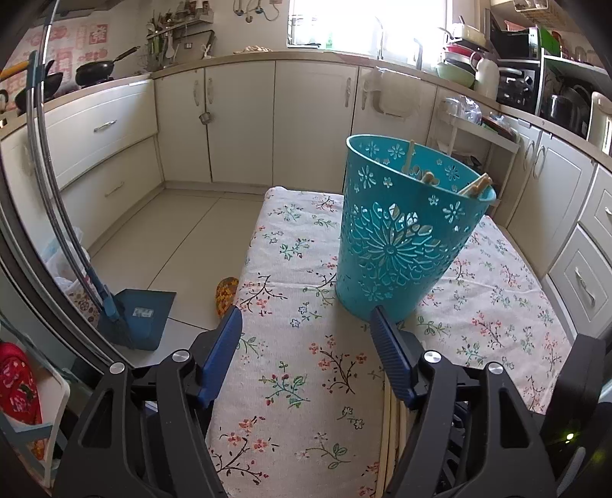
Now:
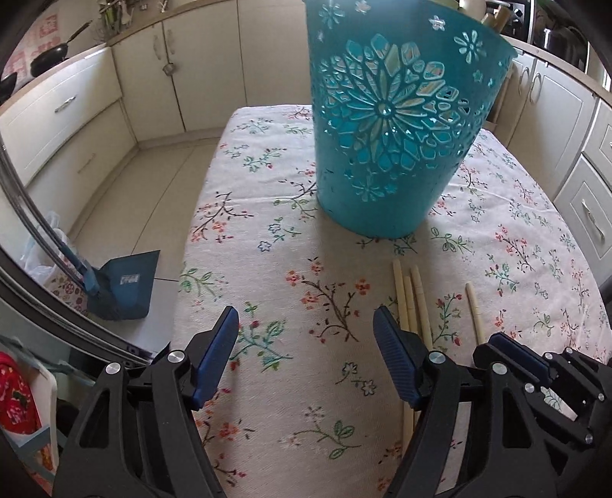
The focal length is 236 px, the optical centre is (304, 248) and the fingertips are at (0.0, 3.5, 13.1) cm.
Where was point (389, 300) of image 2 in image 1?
[379, 369]
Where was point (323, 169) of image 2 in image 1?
[343, 274]
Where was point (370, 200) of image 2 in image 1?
[373, 300]
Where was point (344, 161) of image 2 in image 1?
[359, 273]
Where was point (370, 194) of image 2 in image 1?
[374, 296]
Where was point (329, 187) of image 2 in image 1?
[346, 286]
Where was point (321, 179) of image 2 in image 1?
[340, 279]
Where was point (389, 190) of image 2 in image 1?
[387, 295]
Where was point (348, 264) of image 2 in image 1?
[353, 342]
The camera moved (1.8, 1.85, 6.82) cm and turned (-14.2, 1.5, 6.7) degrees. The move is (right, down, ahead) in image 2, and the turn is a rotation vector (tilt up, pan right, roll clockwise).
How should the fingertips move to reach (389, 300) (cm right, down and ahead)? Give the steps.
Same point in image 1: (379, 369)
Lens distortion: too large to triangulate
Depth ≈ 14.2 cm
Right of the camera ≈ 5.4 cm
Down from the camera ≈ 3.3 cm
Offset = (right, down, depth) - fingertips = (5.4, 3.3, 14.2) - (0.0, 3.5, 13.1) = (5.4, -0.2, 1.1) cm
Would the fingertips close on that exact spot? no
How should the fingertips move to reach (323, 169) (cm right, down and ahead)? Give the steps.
Same point in image 1: (343, 274)
Lens distortion: too large to triangulate
Depth ≈ 15.4 cm
Right of the camera ≈ 1.3 cm
Down from the camera ≈ -5.4 cm
Offset = (right, down, depth) - fingertips = (1.3, -5.4, 15.4) - (0.0, 3.5, 13.1) = (1.3, -8.9, 2.3) cm
Would the fingertips close on that exact spot? no
